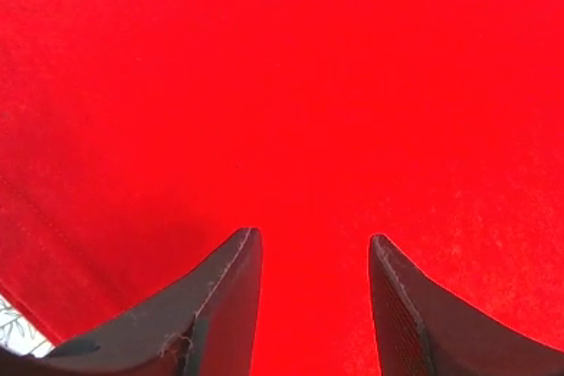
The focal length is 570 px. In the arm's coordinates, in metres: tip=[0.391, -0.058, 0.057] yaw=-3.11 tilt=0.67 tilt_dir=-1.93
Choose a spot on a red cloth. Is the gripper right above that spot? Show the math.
Red cloth: pixel (491, 46)
Spot straight below the gripper: (275, 196)
Offset right in the image: about 0.077 m
Offset up in the image: about 0.049 m
Image right, in the arm's axes = (cos(yaw), sin(yaw)) = (cos(-3.11), sin(-3.11)) = (-1.000, -0.032)
Image up, in the arm's axes = (-sin(yaw), cos(yaw)) = (0.032, -1.000)
Move = offset right * image right + offset up * image up = 0.077 * (-1.000, -0.032) + 0.049 * (0.032, -1.000) = (-0.075, -0.051) m
New position = tip + move = (0.391, -0.058) + (-0.075, -0.051) = (0.316, -0.109) m
Length of the move = sqrt((-0.075)^2 + (-0.051)^2) = 0.091 m
Lined up (within 0.02 m)? 0.091 >= 0.02, so no
